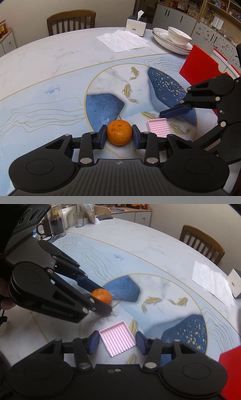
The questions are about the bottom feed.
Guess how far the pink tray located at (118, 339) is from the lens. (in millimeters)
approx. 155 mm

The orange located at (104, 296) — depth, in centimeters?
approx. 17.2 cm

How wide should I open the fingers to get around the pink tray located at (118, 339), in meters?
approx. 0.042 m

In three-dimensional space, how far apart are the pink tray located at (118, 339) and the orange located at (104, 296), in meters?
approx. 0.069 m

